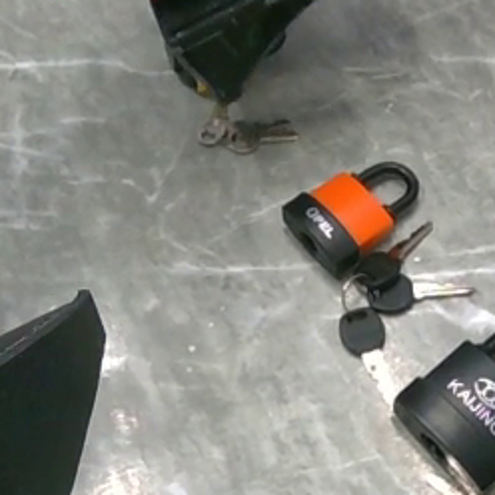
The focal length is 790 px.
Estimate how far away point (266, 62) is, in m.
0.49
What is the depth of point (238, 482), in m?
0.37
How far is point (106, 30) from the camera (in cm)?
50.4
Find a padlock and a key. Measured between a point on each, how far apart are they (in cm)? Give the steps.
Padlock: pixel (340, 220), depth ≈ 40.6 cm
Key: pixel (402, 294), depth ≈ 40.6 cm
Difference across the image ≈ 5.0 cm
Depth difference = 40.6 - 40.6 = 0.0 cm
Total distance = √(difference across the image² + depth difference²) = √(5.0² + 0.0²) = 5.0 cm
